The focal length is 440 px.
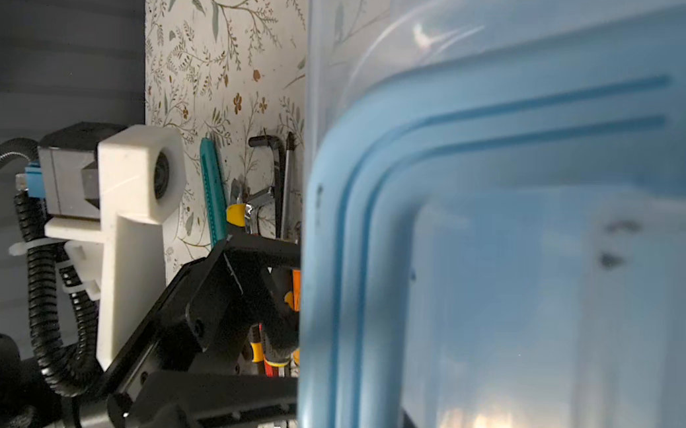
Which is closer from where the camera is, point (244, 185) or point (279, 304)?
point (279, 304)

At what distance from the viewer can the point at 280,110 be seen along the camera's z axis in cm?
33.6

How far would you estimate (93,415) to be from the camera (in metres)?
0.151

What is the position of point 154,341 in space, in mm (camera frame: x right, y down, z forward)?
(-78, 49, 179)

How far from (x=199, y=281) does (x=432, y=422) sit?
0.113 meters

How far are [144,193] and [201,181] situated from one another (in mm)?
322

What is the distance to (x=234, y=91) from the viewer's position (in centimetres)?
39.1

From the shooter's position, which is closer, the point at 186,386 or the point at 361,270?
the point at 361,270

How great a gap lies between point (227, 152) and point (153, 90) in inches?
9.40

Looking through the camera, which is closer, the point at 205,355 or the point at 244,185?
the point at 205,355

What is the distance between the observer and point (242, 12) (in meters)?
0.370

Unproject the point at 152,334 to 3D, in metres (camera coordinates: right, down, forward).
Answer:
(-0.081, 0.047, 0.181)

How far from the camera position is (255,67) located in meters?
0.360

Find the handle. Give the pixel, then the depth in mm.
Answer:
(357,272), 72 mm

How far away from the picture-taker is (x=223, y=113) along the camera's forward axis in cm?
41.1

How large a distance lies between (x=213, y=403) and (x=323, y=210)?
3.85 inches

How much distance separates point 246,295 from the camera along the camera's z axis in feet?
0.760

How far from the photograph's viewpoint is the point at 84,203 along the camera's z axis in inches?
6.10
